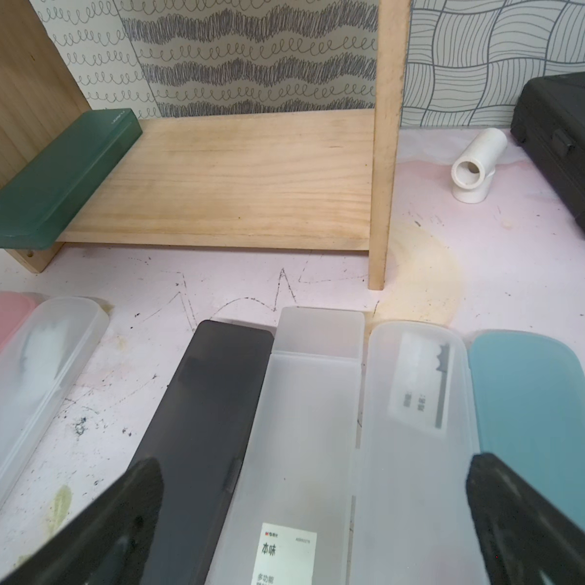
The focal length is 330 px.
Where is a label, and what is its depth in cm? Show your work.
Position in the image: (284, 555)
Endpoints: (255, 553), (314, 561)
Size in the image = √((314 - 255)² + (561 - 553)²) = 60 px
Real size ≈ 3.3 cm
Depth = focal length × real size / size in the image = 330 × 3.3 / 60 = 18.1 cm
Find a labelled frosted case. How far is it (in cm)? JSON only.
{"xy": [415, 543], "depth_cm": 18.5}
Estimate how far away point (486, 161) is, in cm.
32.7
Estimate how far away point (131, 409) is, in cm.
26.9
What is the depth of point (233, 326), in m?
0.274
